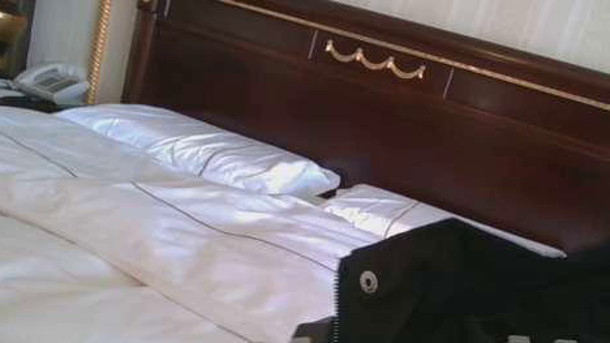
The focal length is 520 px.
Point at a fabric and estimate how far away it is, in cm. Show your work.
Position in the image: (211, 153)
Endpoints: (78, 106), (324, 192)
Size in pixels = √((324 − 78)² + (192 − 106)²) = 261 px
True size ≈ 81.0 cm
Depth = focal length × true size / size in pixels = 520 × 81.0 / 261 = 161.4 cm
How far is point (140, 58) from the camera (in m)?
1.933
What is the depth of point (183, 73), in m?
1.913
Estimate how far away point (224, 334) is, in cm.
66.3
